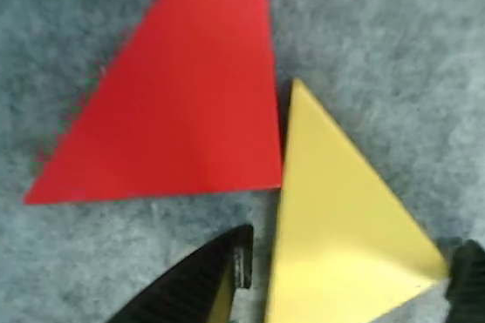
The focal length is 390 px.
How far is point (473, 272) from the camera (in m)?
0.10
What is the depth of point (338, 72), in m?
0.10
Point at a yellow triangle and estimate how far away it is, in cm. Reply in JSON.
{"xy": [337, 224], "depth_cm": 10.8}
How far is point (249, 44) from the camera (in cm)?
9.1
